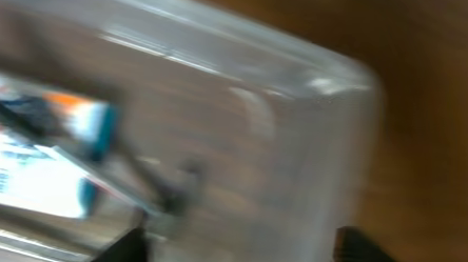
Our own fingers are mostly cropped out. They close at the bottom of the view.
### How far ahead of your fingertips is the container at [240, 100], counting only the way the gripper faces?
Something like 0.169 m.

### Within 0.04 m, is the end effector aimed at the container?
yes

